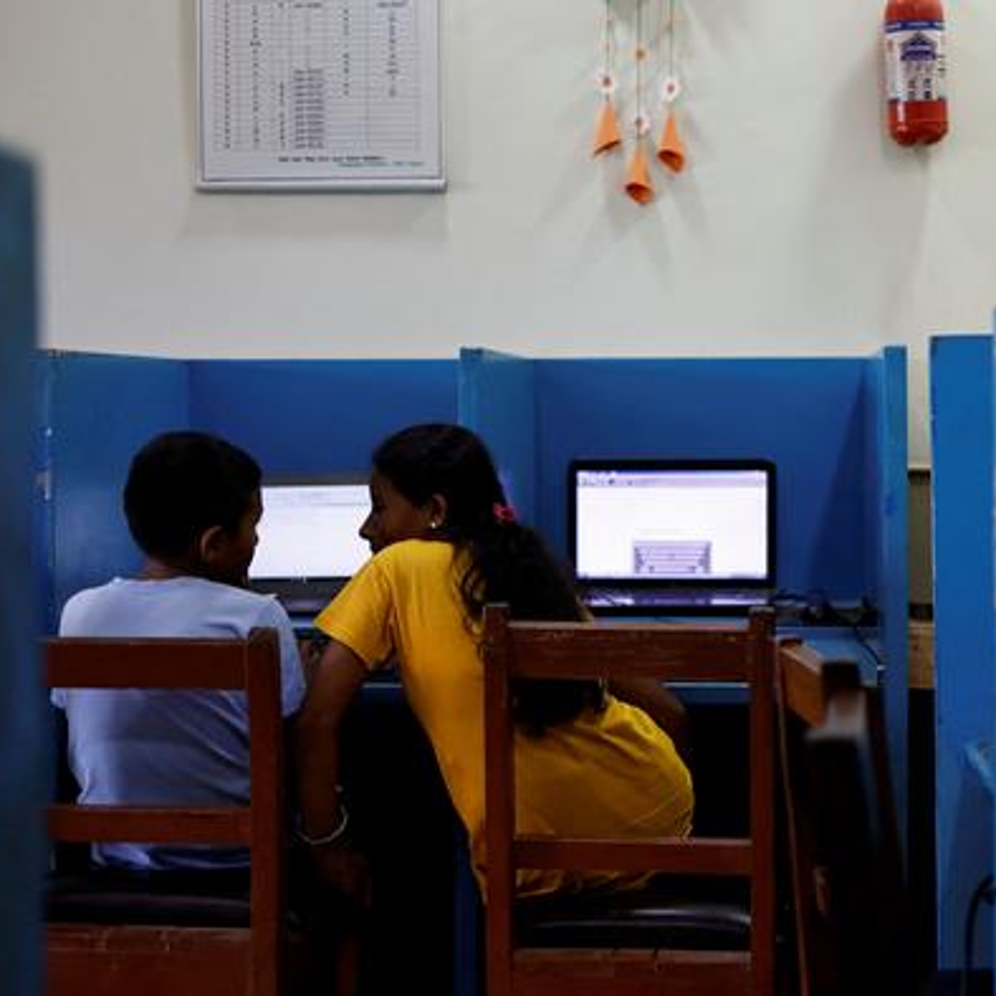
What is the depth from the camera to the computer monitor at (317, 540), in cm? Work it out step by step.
Edges: (306, 479), (306, 621)
Physical size across the line of sight ~ 27.5 cm
Size in the image = 621 - 479 = 142 px
Focal length ~ 1680 px
Depth = focal length * physical size / size in the image = 1680 * 27.5 / 142 = 325.4 cm
